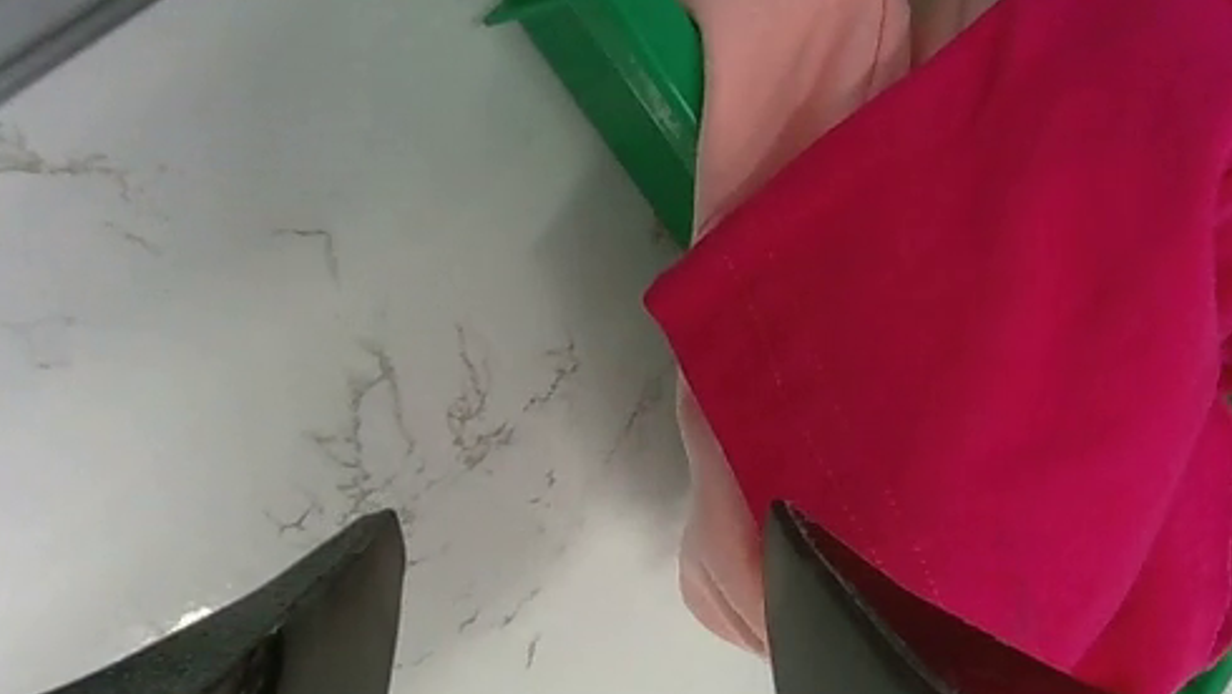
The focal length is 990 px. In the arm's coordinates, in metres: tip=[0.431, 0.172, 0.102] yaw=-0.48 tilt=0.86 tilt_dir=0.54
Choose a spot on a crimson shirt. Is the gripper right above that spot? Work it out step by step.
Crimson shirt: pixel (1027, 285)
Where the gripper would land: (386, 441)
Error right in the picture: about 0.077 m
Error up in the picture: about 0.036 m
Picture right, in the arm's axes = (cos(yaw), sin(yaw)) = (cos(-0.48), sin(-0.48)) = (0.887, -0.462)
Picture up, in the arm's axes = (-sin(yaw), cos(yaw)) = (0.462, 0.887)
Move = error right * picture right + error up * picture up = 0.077 * (0.887, -0.462) + 0.036 * (0.462, 0.887) = (0.085, -0.004) m
Target = tip + move = (0.431, 0.172) + (0.085, -0.004) = (0.516, 0.168) m
Distance to move = sqrt(0.085^2 + (-0.004)^2) = 0.085 m
Lined up (within 0.02 m)? 0.085 >= 0.02, so no
